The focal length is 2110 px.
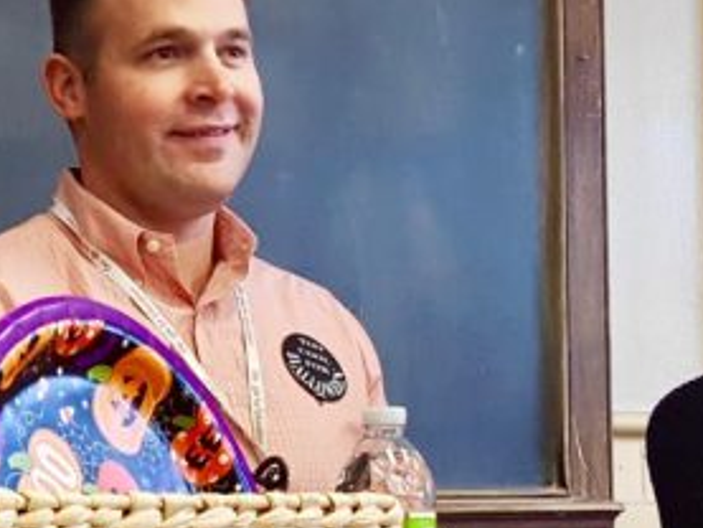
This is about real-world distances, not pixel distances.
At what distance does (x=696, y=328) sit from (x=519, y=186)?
519 millimetres

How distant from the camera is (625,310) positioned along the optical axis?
353 centimetres

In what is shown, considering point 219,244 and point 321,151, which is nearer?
point 219,244

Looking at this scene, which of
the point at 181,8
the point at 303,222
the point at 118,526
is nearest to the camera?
the point at 118,526

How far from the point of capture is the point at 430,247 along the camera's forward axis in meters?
3.19

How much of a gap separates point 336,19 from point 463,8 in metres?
0.25

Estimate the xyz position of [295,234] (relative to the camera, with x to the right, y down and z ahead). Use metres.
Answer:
(-0.08, -0.04, 3.01)

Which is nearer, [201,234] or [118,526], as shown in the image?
[118,526]

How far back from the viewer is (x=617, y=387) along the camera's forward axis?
11.5ft

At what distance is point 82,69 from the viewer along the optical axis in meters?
2.36

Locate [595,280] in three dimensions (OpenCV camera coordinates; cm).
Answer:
(38, 3, 335)

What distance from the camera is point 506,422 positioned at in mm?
3249

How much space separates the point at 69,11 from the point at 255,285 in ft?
1.24

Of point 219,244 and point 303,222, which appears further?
point 303,222

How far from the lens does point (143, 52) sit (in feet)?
7.55

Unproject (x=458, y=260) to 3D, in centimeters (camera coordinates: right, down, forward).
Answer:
(16, -1, 322)

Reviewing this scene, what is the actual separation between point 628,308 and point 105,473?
8.84 ft

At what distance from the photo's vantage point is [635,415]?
3497mm

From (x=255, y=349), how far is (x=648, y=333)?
1367 millimetres

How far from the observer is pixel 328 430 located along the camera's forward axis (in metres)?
2.32

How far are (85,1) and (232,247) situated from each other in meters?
0.32

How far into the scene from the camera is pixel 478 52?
3264mm

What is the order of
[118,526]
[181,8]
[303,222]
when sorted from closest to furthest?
1. [118,526]
2. [181,8]
3. [303,222]
